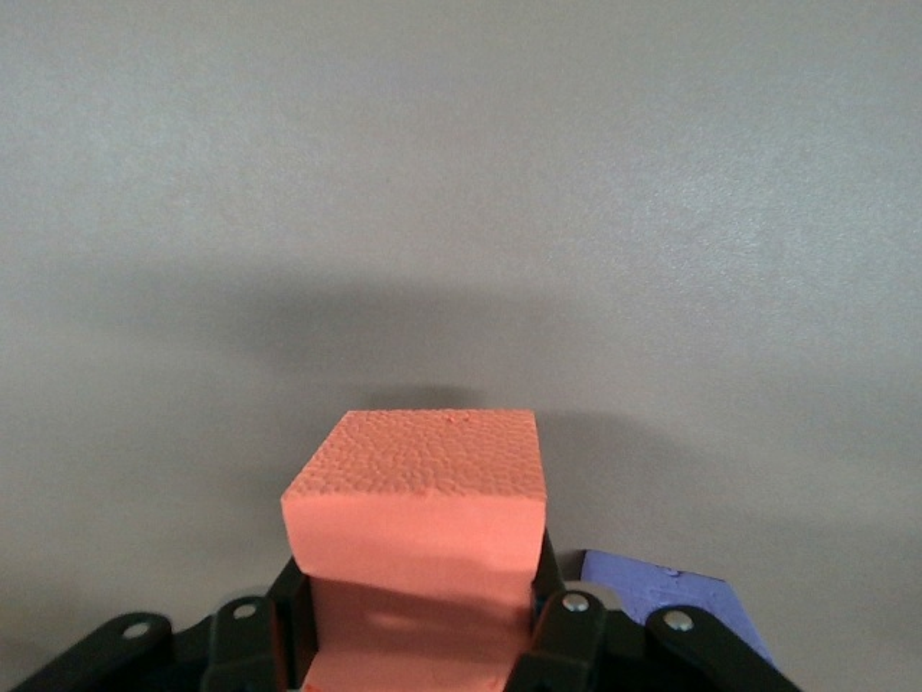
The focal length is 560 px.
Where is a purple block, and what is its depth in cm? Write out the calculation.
Pixel: (649, 587)
Endpoints: (582, 572), (750, 622)
Apparent size = sqrt((750 - 582)^2 + (622 - 572)^2) = 175 px
Real size: about 6.5 cm
Depth = focal length * real size / apparent size = 560 * 6.5 / 175 = 20.8 cm
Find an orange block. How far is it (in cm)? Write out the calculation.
Pixel: (414, 512)
Endpoints: (293, 551), (539, 551)
Apparent size = 539 - 293 = 246 px
Real size: about 5.5 cm
Depth = focal length * real size / apparent size = 560 * 5.5 / 246 = 12.5 cm
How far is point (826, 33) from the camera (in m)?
0.192
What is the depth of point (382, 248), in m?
0.225
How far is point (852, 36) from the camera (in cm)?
19.2
